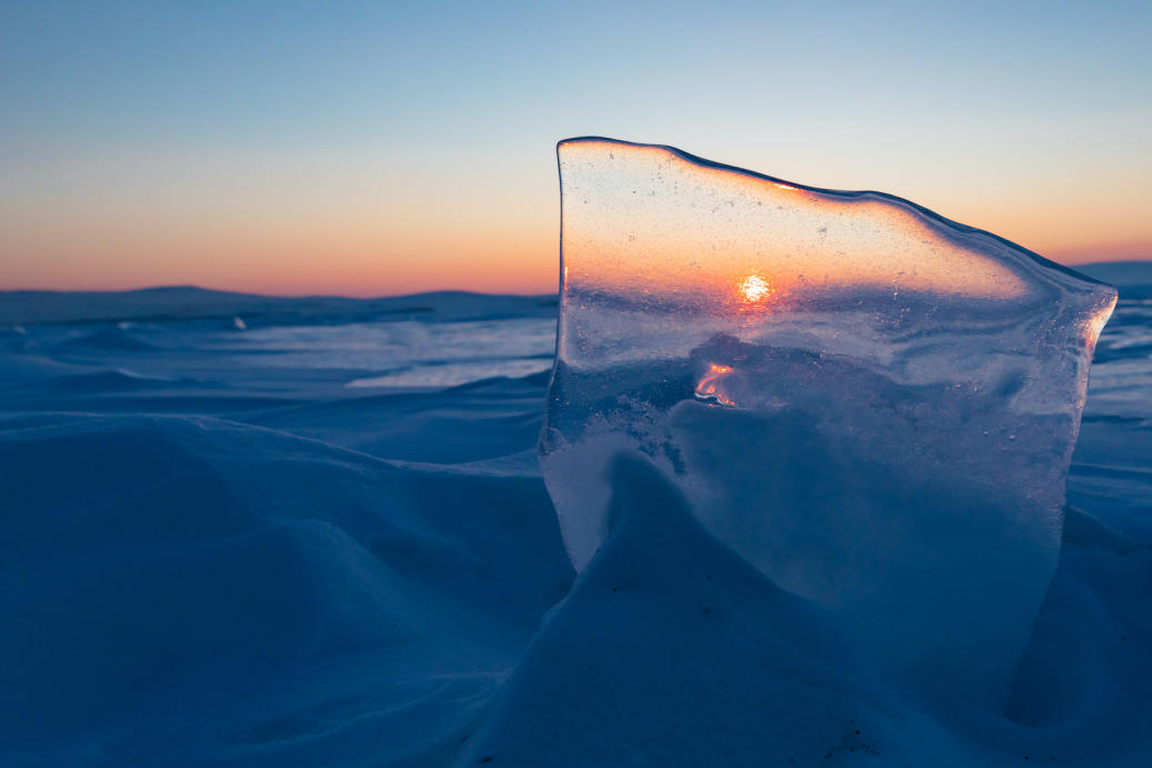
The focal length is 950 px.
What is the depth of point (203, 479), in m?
1.024
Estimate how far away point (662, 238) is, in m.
0.831
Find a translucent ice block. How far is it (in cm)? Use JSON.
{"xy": [822, 395], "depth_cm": 83.5}
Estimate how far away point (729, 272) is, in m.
0.837
